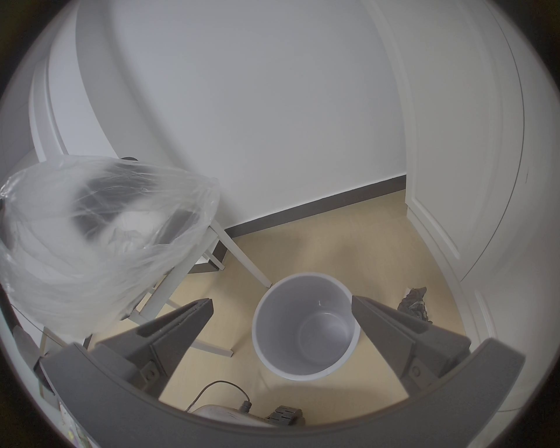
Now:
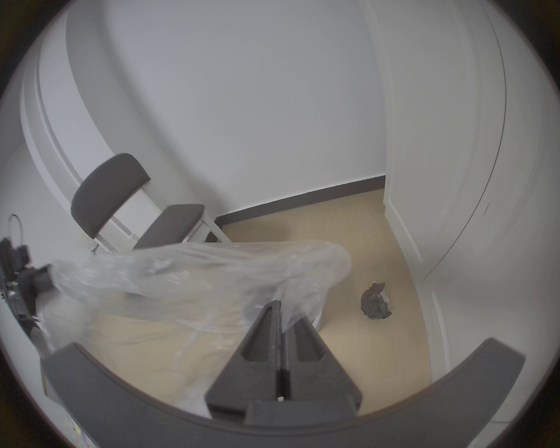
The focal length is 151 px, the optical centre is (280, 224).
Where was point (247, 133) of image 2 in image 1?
[257, 136]
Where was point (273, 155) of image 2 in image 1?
[285, 159]
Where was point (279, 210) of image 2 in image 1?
[293, 219]
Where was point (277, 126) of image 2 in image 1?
[288, 127]
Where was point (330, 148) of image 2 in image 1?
[344, 149]
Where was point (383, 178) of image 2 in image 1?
[404, 177]
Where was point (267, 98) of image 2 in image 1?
[277, 99]
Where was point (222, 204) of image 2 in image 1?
[231, 214]
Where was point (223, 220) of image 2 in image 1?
[233, 231]
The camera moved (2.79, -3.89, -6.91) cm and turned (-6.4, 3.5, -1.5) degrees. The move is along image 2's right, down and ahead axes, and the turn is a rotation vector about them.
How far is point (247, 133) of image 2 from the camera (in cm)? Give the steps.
In image 1: (257, 136)
Lens distortion: too large to triangulate
Estimated depth ≈ 63.8 cm
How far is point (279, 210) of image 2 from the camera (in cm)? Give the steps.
In image 1: (293, 219)
Lens distortion: small
Without the rotation = (293, 219) rotated by (6.4, -3.5, 1.5) degrees = (284, 202)
Disparity in y = 202 - 210 = -8 px, too small to triangulate
Estimated depth ≈ 97.6 cm
